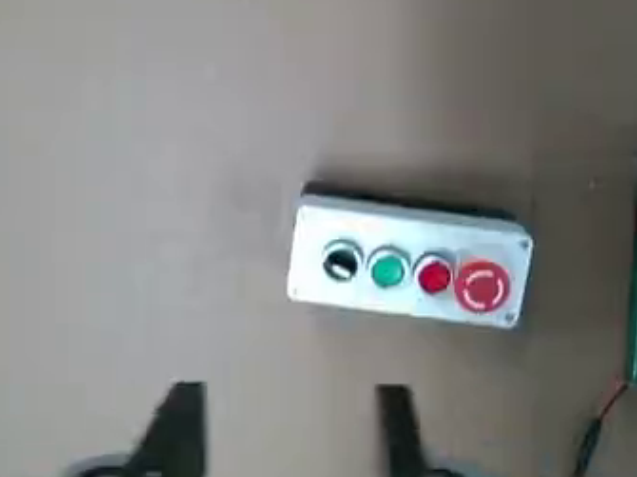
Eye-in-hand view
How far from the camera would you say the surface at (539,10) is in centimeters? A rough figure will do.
54 cm
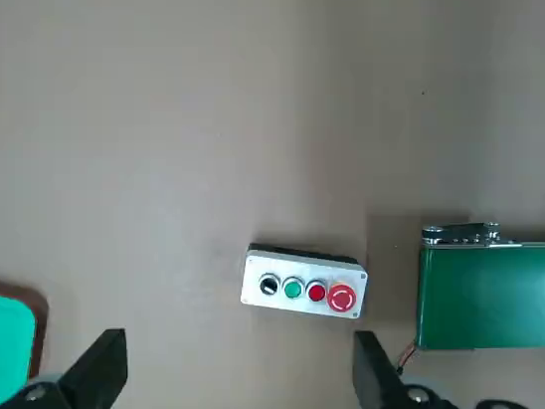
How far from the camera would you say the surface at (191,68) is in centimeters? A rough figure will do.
55 cm
